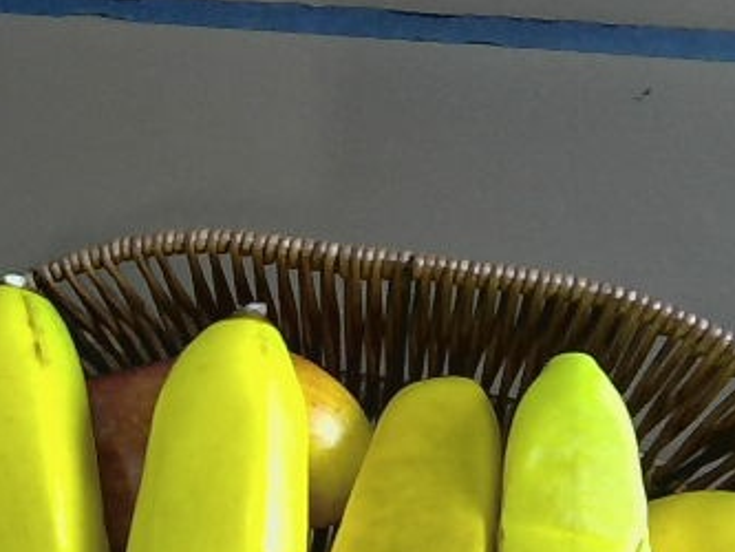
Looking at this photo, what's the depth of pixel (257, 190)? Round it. 0.34 metres
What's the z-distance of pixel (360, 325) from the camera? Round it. 0.30 metres
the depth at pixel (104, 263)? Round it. 0.29 metres
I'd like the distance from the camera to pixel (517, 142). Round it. 0.33 metres
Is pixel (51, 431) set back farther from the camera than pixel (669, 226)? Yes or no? no
